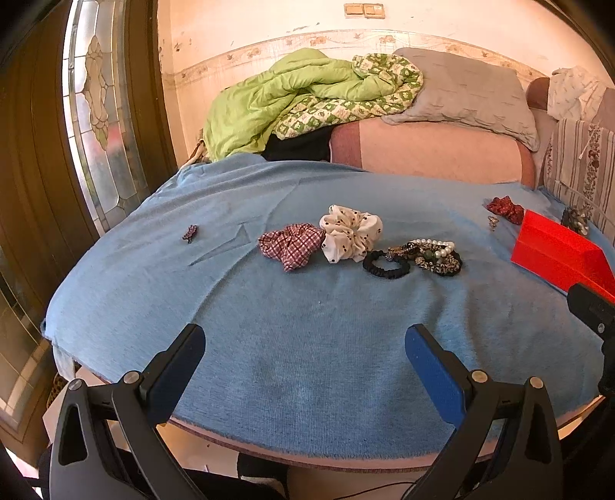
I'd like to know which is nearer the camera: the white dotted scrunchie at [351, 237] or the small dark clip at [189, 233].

The white dotted scrunchie.

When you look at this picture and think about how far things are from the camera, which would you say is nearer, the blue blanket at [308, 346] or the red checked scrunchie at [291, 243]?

The blue blanket.

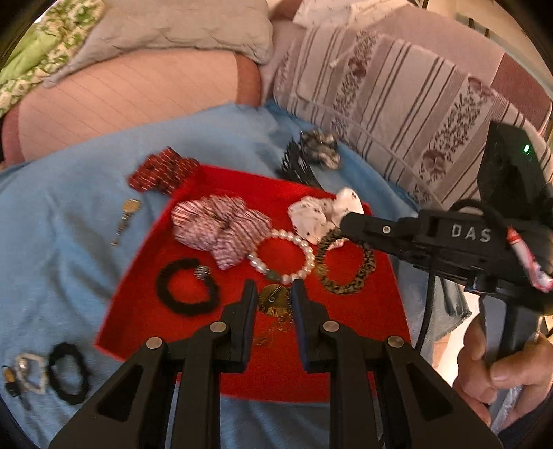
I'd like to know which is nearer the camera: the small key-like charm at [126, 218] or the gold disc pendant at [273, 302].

The gold disc pendant.

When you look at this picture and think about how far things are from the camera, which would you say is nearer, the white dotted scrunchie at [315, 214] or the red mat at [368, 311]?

The red mat.

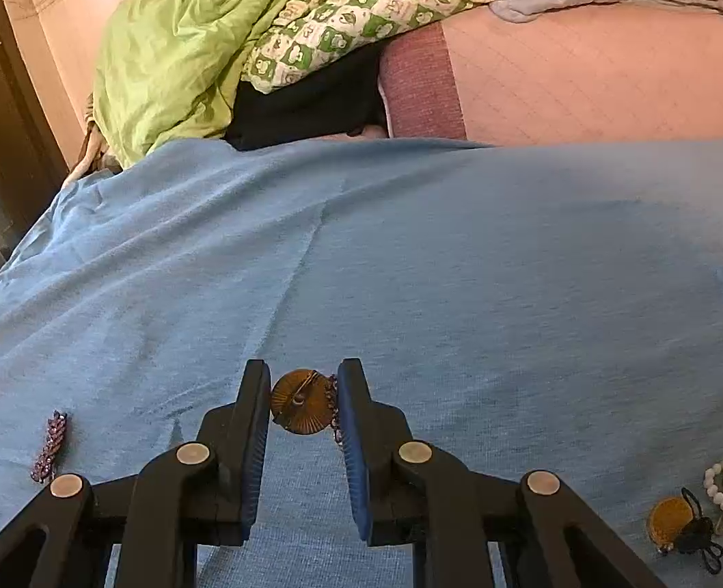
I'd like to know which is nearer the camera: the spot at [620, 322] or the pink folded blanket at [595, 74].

The spot at [620, 322].

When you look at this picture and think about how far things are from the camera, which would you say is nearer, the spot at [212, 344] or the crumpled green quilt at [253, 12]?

The spot at [212, 344].

